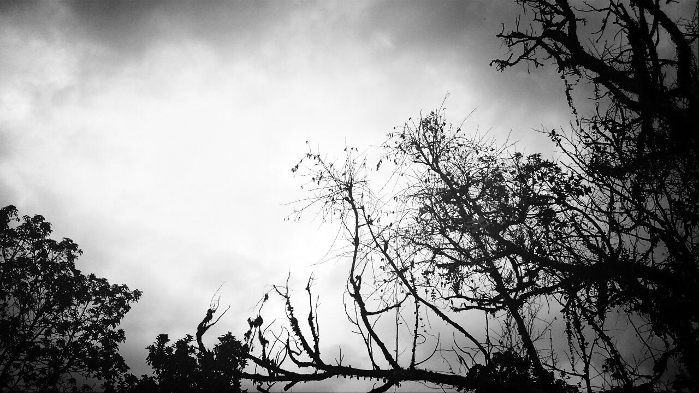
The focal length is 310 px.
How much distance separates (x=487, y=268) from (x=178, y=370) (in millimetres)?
6985

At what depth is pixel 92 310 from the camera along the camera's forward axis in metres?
15.6

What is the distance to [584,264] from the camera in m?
5.08

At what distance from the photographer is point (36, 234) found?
15.2 metres

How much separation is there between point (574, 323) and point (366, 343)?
3.26m

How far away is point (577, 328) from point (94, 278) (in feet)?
66.9

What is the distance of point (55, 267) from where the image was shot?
1545 cm

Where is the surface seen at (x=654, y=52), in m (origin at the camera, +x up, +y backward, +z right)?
(2.21, -4.79, 4.69)

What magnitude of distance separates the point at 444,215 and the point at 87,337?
17.7m

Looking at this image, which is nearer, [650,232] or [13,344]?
[650,232]

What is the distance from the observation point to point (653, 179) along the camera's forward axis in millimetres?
4277

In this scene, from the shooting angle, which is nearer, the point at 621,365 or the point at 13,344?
the point at 621,365

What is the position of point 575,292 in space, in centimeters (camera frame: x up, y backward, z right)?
(-166, -536, 389)

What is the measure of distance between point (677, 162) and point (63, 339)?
22.5m

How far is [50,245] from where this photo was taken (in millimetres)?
15500

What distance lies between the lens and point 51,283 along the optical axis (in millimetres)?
15258

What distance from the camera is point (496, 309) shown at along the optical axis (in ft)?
21.1

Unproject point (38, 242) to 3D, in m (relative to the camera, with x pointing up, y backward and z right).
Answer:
(-2.23, -15.26, -15.23)

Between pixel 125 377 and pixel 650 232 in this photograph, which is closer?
pixel 650 232

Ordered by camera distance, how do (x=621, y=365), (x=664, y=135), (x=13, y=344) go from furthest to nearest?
1. (x=13, y=344)
2. (x=664, y=135)
3. (x=621, y=365)

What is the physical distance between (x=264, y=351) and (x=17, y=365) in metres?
17.2

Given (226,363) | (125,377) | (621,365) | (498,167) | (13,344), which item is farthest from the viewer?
(13,344)

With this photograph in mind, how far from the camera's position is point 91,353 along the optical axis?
14.8 m
